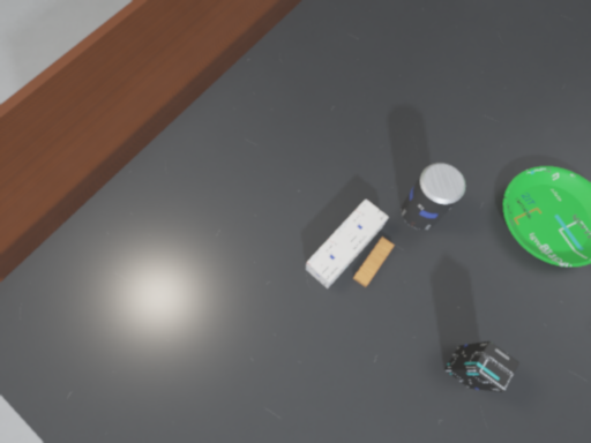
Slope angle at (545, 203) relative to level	0°
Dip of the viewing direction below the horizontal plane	69°
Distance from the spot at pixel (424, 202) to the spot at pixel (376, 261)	124 millimeters
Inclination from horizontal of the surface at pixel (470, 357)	90°
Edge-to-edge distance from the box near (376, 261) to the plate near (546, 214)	192 millimeters
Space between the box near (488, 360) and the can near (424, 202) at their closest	193 millimeters
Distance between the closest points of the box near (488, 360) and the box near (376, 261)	166 millimeters
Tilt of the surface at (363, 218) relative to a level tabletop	0°
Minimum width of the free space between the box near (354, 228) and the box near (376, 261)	12 millimeters
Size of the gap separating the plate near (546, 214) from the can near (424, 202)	101 millimeters
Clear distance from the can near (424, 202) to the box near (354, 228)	39 millimeters
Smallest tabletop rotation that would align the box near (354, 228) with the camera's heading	43°
